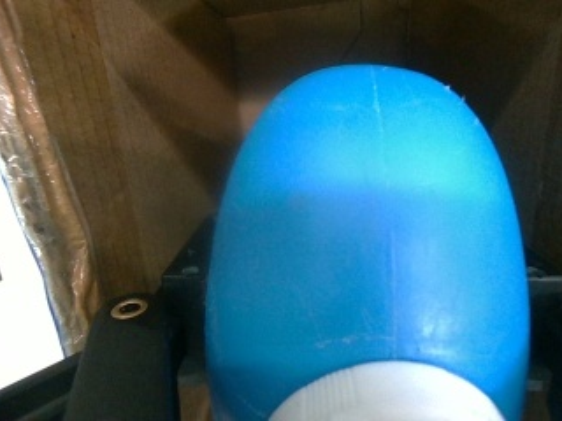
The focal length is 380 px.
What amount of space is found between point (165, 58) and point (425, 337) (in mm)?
99

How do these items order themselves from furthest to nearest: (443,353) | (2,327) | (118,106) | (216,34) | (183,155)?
(2,327), (216,34), (183,155), (118,106), (443,353)

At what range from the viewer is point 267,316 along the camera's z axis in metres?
0.069

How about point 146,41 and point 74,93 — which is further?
point 146,41

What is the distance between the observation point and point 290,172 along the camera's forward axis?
0.241 feet

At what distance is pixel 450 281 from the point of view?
6.5 cm

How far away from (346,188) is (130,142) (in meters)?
0.050

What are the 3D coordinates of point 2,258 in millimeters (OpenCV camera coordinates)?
(-191, 33, 274)

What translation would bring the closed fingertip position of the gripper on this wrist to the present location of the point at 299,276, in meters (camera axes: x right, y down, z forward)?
(-0.014, 0.004, -0.044)

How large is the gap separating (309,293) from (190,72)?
9.7 centimetres

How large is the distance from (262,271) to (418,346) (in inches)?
1.19

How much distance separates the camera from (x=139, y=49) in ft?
0.308

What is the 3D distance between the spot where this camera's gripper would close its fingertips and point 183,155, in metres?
0.055

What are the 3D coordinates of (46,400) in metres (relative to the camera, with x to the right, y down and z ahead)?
(-0.042, 0.035, 0.072)

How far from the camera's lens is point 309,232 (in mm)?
69

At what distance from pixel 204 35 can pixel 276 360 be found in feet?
0.426

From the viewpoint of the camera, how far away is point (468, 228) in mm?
68

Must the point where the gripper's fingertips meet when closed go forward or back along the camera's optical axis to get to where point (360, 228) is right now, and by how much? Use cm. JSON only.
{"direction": "back", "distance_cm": 4.5}

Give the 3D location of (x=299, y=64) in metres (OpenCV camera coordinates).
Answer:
(0.010, -0.077, 0.199)

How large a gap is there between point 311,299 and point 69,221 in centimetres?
4.2

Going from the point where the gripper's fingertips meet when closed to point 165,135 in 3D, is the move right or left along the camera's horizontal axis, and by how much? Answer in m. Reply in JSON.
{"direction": "left", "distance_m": 0.049}

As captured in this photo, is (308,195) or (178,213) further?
(178,213)

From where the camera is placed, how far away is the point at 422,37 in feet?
0.569

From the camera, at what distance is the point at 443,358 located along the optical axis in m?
0.062

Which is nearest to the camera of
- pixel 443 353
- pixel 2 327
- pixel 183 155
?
pixel 443 353

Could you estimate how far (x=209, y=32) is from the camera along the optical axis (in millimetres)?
159
